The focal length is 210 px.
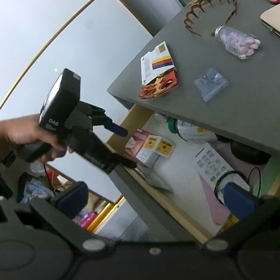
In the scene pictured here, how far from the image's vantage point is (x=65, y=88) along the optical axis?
0.862 feet

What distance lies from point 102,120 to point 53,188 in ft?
2.21

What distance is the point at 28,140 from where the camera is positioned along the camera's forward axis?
12.28 inches

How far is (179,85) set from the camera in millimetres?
314

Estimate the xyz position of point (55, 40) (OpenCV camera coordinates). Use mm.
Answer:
(-265, -299, 548)

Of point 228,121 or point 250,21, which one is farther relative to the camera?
point 250,21

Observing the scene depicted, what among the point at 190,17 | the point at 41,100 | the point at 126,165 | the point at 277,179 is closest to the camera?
the point at 277,179

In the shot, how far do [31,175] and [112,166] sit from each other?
977 millimetres

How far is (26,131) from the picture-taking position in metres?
0.31

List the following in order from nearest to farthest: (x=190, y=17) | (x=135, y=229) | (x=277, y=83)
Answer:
(x=277, y=83)
(x=190, y=17)
(x=135, y=229)

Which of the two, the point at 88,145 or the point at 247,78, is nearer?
the point at 247,78

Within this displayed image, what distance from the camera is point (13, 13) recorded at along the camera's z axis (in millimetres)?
458

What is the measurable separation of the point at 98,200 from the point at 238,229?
835 mm

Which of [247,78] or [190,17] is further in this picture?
[190,17]

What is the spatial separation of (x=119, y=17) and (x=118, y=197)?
2.236 ft

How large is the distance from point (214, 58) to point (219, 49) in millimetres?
21

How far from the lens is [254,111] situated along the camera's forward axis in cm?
19.0

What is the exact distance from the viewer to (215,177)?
12.53 inches

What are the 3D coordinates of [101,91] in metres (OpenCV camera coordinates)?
(-0.130, -0.160, 0.671)

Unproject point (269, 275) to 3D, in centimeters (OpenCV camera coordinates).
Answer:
(3.1, 3.4, 3.6)

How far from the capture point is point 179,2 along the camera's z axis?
636 millimetres

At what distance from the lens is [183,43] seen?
0.39 metres

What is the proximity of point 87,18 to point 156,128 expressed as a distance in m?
0.41
